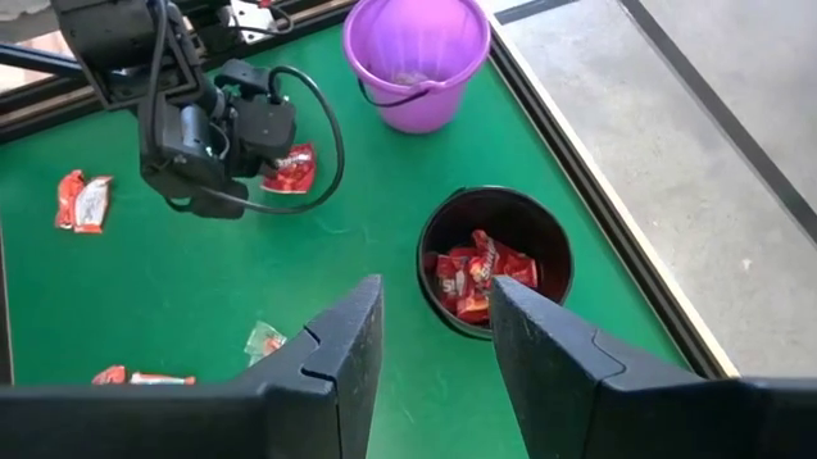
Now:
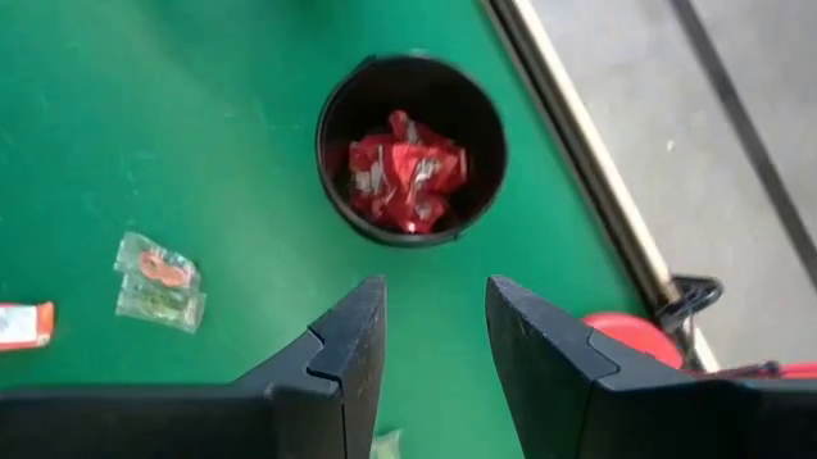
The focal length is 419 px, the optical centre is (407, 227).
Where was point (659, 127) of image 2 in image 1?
[731, 246]
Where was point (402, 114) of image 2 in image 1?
[482, 232]
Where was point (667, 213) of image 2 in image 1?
[755, 335]
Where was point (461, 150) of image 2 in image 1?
[531, 261]
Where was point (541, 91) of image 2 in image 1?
[600, 213]
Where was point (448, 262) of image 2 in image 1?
hidden
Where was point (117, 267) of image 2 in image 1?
[246, 350]
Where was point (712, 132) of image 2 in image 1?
[793, 251]
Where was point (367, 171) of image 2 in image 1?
[452, 277]
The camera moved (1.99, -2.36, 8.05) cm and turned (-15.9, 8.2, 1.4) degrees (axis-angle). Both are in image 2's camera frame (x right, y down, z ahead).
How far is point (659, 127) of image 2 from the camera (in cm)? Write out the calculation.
Same point in image 1: (731, 246)
Lens distortion: small
Without the rotation = (731, 246) rotated by (15.9, -8.2, -1.4) degrees = (650, 125)
Parallax in x = 650 - 659 = -9 px, too small to triangulate
Depth: about 137.8 cm
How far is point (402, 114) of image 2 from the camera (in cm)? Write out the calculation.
Same point in image 1: (482, 232)
Lens distortion: small
Without the rotation = (482, 232) rotated by (15.9, -8.2, -1.4) degrees = (421, 113)
Parallax in x = 421 - 402 = 19 px
Pixels from centre = 421 - 407 = 14 px
Depth = (focal length * move right - pixels from centre * move ahead) / parallax = (419 * 1.99 - 14 * 8.05) / 19 = (833.81 - 112.7) / 19 = 721.11 / 19 = 38.0 cm
